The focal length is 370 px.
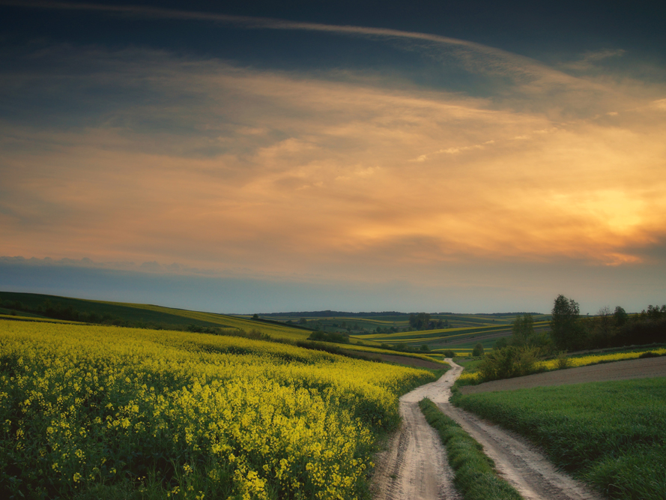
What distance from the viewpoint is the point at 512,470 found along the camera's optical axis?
10.9m

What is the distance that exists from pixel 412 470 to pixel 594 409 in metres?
8.76

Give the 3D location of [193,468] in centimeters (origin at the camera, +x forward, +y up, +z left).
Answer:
(606, -364, 233)

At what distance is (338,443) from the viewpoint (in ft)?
27.3

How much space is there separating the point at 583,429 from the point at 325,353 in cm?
3284

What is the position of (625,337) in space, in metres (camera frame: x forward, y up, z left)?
(63.06, -14.56, -48.20)

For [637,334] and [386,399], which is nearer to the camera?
[386,399]

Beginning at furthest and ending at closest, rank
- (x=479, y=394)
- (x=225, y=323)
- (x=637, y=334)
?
(x=225, y=323), (x=637, y=334), (x=479, y=394)

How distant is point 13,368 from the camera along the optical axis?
11.2m

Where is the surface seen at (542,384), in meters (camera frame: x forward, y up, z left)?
(28.01, -9.96, -15.45)

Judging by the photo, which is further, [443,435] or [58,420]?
[443,435]

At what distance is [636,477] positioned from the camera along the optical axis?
8.10 meters

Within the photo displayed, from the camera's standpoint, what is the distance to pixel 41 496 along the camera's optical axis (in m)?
5.31

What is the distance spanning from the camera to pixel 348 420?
1132 cm

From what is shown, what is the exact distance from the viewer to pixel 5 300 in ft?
193

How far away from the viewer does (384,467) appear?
10604 millimetres

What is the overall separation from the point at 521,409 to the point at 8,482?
17.9m

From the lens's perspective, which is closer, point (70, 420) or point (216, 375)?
point (70, 420)

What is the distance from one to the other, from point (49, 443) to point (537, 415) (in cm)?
1593

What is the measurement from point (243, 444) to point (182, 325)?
55.8 m

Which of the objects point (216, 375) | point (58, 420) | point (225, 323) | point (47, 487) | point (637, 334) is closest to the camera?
point (47, 487)

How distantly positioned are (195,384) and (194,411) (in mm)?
1035

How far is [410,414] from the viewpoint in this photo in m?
21.1
